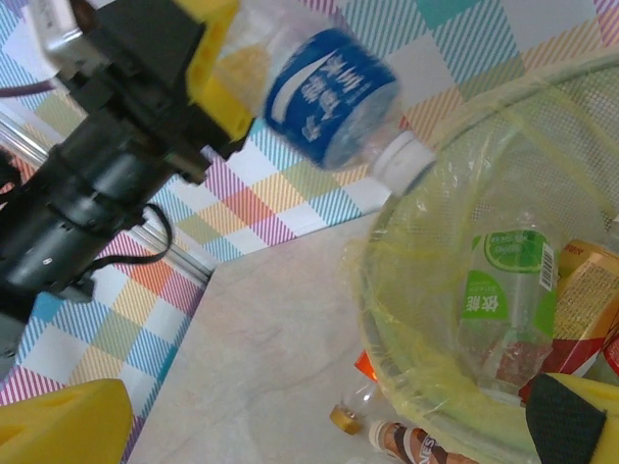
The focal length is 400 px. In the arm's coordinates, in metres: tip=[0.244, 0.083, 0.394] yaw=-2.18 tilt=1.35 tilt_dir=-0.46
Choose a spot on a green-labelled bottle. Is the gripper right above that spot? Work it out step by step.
Green-labelled bottle: pixel (506, 306)
Spot straight below the gripper: below the image
Gap right in the image ≈ 0.031 m
Gap up in the image ≈ 0.140 m
Image right, in the arm's axes = (cos(yaw), sin(yaw)) = (cos(-2.18), sin(-2.18)) = (-0.572, -0.820)
Image up, in the arm's axes = (-sin(yaw), cos(yaw)) = (0.820, -0.572)
Move = gap right × image right + gap up × image up = 0.031 × (-0.572, -0.820) + 0.140 × (0.820, -0.572) = (0.097, -0.105) m
New position = tip + move = (0.244, 0.083) + (0.097, -0.105) = (0.341, -0.022) m
Length of the move = √(0.097² + (-0.105)²) = 0.143 m
Lined up (within 0.02 m)? 0.143 ≥ 0.02, so no
